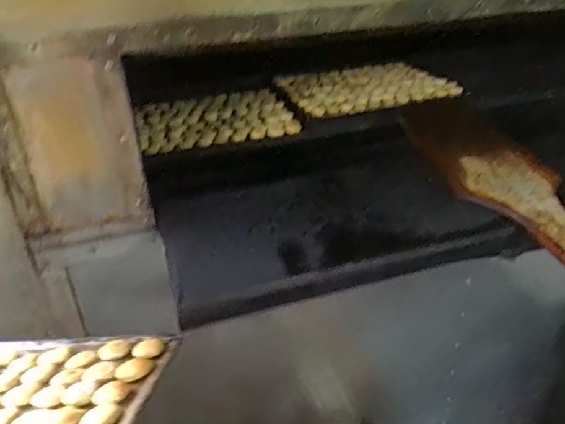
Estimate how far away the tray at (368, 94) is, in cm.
122.0
